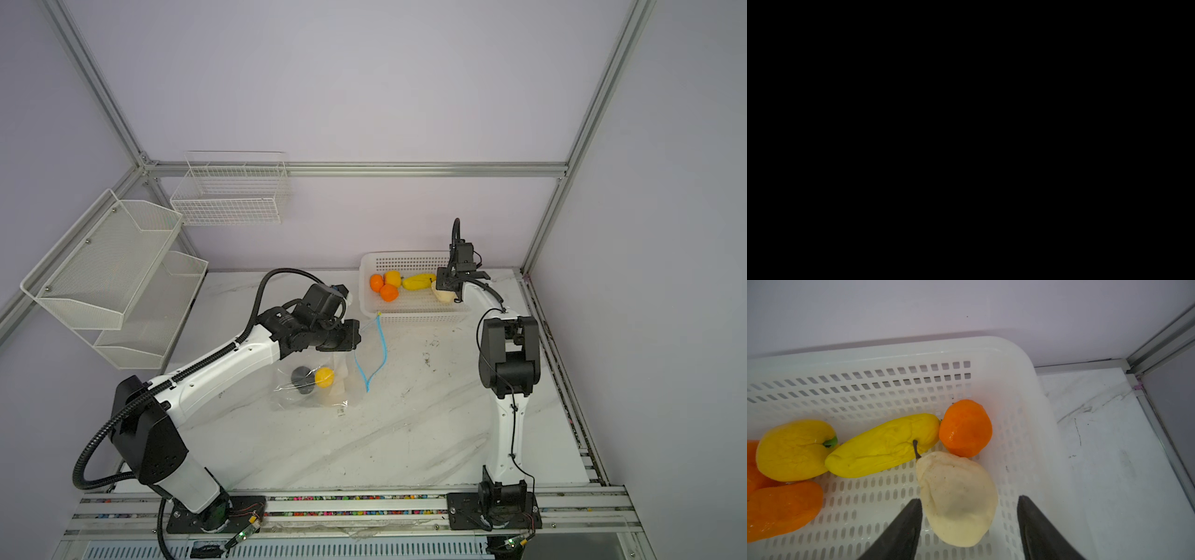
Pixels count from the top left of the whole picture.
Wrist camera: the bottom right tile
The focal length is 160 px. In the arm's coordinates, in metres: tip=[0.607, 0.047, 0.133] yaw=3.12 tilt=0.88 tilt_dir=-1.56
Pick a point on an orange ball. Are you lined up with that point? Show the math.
Orange ball: at (965, 427)
Where the gripper would land if lowered vertically: (968, 500)
Gap right in the image: about -0.002 m
Gap up in the image: about 0.063 m
Image right, in the arm's axes = (cos(yaw), sin(yaw)) = (cos(3.12), sin(3.12)) = (-1.000, 0.022)
Image up, in the arm's axes = (-sin(yaw), cos(yaw)) = (-0.022, -1.000)
Move = gap right * image right + gap up * image up = -0.002 * (-1.000, 0.022) + 0.063 * (-0.022, -1.000) = (0.001, -0.063) m
New position = tip + move = (0.607, 0.047) + (0.001, -0.063) = (0.608, -0.016) m
Distance to move = sqrt(0.001^2 + (-0.063)^2) = 0.063 m
Lined up (within 0.02 m)? 0.063 >= 0.02, so no
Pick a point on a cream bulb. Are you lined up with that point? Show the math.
Cream bulb: at (957, 498)
Where the gripper would land if lowered vertically: (968, 500)
Gap right in the image: about -0.008 m
Gap up in the image: about 0.002 m
Image right, in the arm's axes = (cos(yaw), sin(yaw)) = (cos(3.12), sin(3.12)) = (-1.000, 0.022)
Image up, in the arm's axes = (-sin(yaw), cos(yaw)) = (-0.022, -1.000)
Move = gap right * image right + gap up * image up = -0.008 * (-1.000, 0.022) + 0.002 * (-0.022, -1.000) = (0.008, -0.002) m
New position = tip + move = (0.607, 0.047) + (0.008, -0.002) = (0.615, 0.045) m
Distance to move = sqrt(0.008^2 + (-0.002)^2) = 0.008 m
Lined up (within 0.02 m)? 0.008 < 0.02, so yes
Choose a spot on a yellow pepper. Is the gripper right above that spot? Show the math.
Yellow pepper: at (793, 449)
Where the gripper would land if lowered vertically: (968, 500)
Gap right in the image: about -0.168 m
Gap up in the image: about 0.042 m
Image right, in the arm's axes = (cos(yaw), sin(yaw)) = (cos(3.12), sin(3.12)) = (-1.000, 0.022)
Image up, in the arm's axes = (-sin(yaw), cos(yaw)) = (-0.022, -1.000)
Move = gap right * image right + gap up * image up = -0.168 * (-1.000, 0.022) + 0.042 * (-0.022, -1.000) = (0.167, -0.046) m
New position = tip + move = (0.607, 0.047) + (0.167, -0.046) = (0.774, 0.001) m
Distance to move = sqrt(0.167^2 + (-0.046)^2) = 0.173 m
Lined up (within 0.02 m)? 0.173 >= 0.02, so no
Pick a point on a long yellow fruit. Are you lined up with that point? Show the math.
Long yellow fruit: at (882, 447)
Where the gripper would land if lowered vertically: (968, 500)
Gap right in the image: about -0.088 m
Gap up in the image: about 0.046 m
Image right, in the arm's axes = (cos(yaw), sin(yaw)) = (cos(3.12), sin(3.12)) = (-1.000, 0.022)
Image up, in the arm's axes = (-sin(yaw), cos(yaw)) = (-0.022, -1.000)
Move = gap right * image right + gap up * image up = -0.088 * (-1.000, 0.022) + 0.046 * (-0.022, -1.000) = (0.087, -0.048) m
New position = tip + move = (0.607, 0.047) + (0.087, -0.048) = (0.694, -0.001) m
Distance to move = sqrt(0.087^2 + (-0.048)^2) = 0.099 m
Lined up (within 0.02 m)? 0.099 >= 0.02, so no
